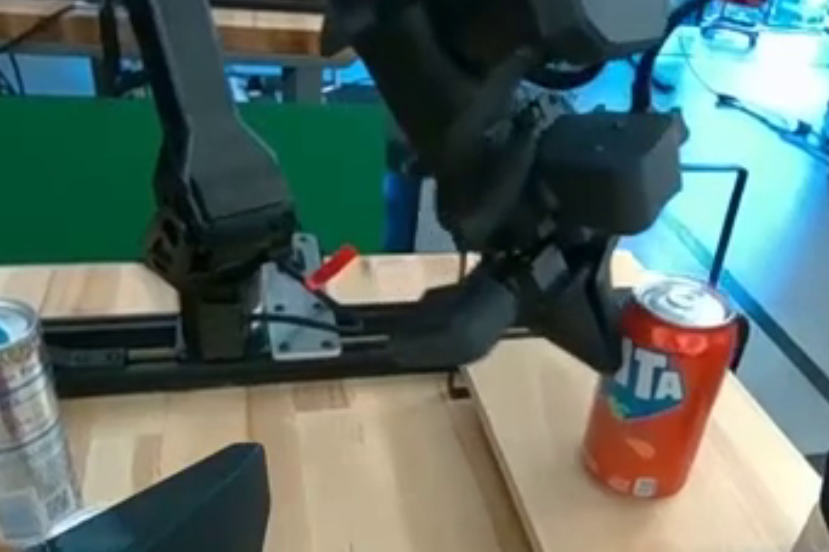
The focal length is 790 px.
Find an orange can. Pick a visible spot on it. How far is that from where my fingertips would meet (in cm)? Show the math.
Where the fingertips would meet: at (567, 485), depth: about 10.9 cm
Orange can: at (655, 397), depth: about 41.6 cm
Ahead = object depth - fingertip depth = 41.6 - 10.9 = 30.7 cm
Right of the fingertips: about 7.6 cm
Down from the fingertips: about 0.6 cm
Total distance = sqrt(ahead^2 + right^2 + down^2) = sqrt(30.7^2 + 7.6^2 + 0.6^2) = 31.6 cm
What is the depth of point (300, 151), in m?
1.47
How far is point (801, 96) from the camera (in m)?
4.14
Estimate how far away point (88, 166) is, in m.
1.34
